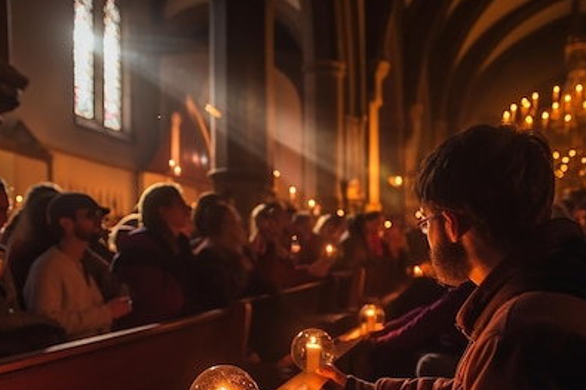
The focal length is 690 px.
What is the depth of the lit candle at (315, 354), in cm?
270.3
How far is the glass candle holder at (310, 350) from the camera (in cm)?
275.7
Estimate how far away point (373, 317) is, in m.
4.27
